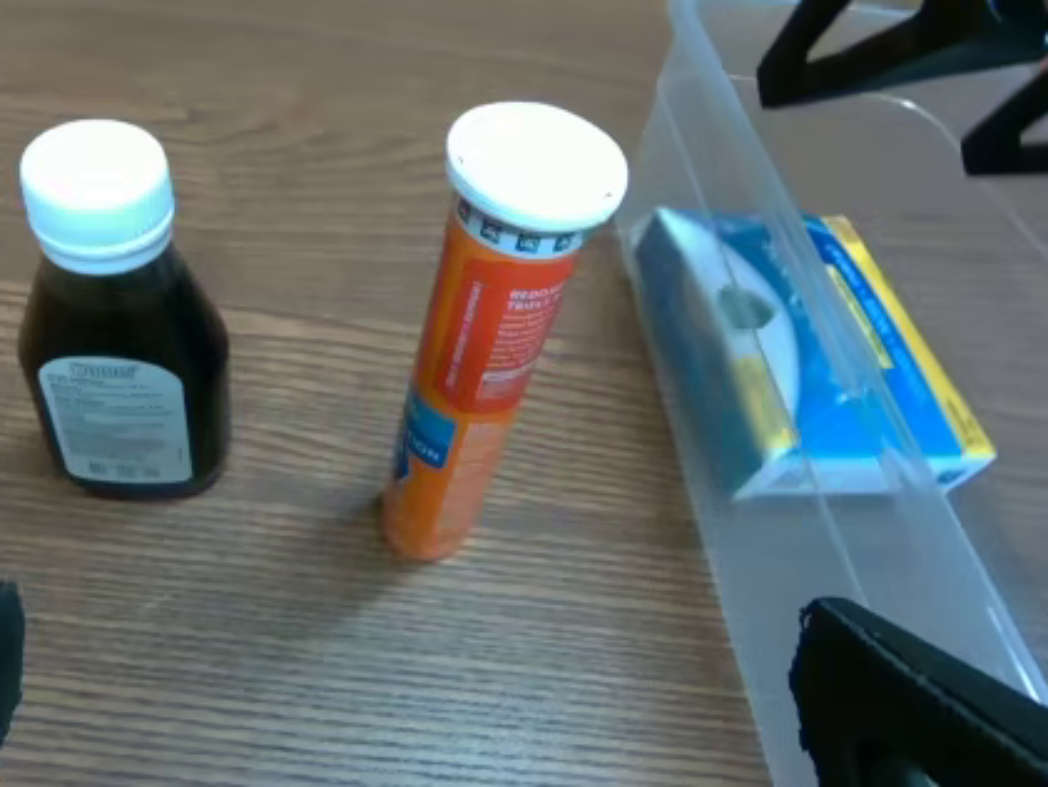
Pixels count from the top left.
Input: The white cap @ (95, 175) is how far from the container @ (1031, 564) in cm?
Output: 31.1
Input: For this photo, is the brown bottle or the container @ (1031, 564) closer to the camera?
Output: brown bottle
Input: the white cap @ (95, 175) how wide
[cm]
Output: 2.9
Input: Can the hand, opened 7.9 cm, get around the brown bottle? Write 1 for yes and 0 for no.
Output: 1
